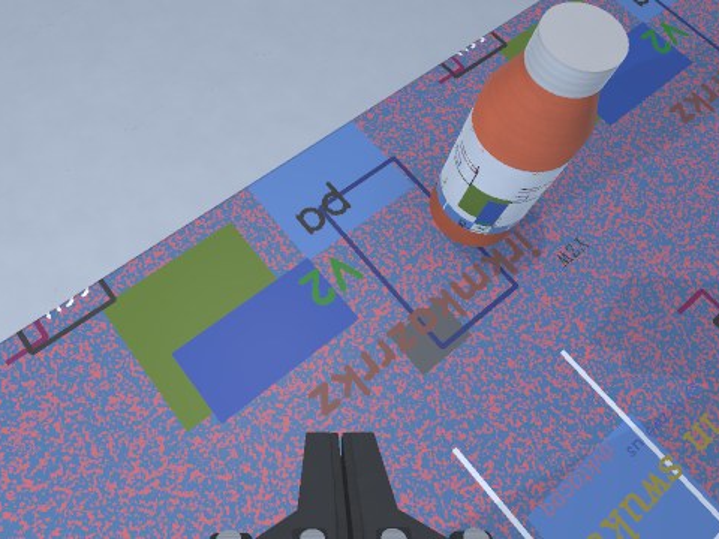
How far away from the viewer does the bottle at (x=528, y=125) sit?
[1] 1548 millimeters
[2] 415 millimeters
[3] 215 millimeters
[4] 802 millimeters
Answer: [3]
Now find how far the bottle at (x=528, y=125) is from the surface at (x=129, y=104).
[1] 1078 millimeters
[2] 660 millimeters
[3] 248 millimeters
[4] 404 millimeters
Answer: [1]
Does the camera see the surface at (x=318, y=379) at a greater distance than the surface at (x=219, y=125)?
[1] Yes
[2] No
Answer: [2]
